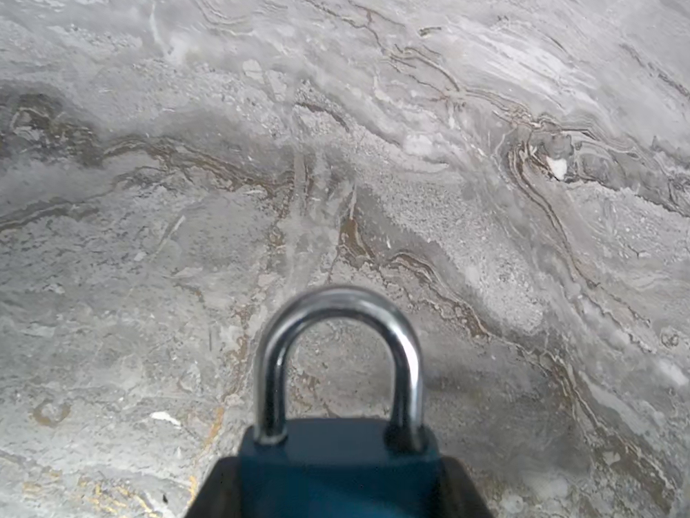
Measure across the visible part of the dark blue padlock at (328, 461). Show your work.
Actual span: about 3.6 cm
Opposite edges: (240, 465), (439, 457)
Apparent span = sqrt((439 - 240)^2 + (465 - 457)^2) = 199 px
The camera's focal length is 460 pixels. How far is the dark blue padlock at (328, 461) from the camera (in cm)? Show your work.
Depth = focal length * actual span / apparent span = 460 * 3.6 / 199 = 8.3 cm
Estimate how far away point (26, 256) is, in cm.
22.8
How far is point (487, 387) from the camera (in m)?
0.306
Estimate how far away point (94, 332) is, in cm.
23.1
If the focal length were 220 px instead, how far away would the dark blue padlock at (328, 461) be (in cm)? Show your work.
Depth = focal length * actual span / apparent span = 220 * 3.6 / 199 = 4.0 cm
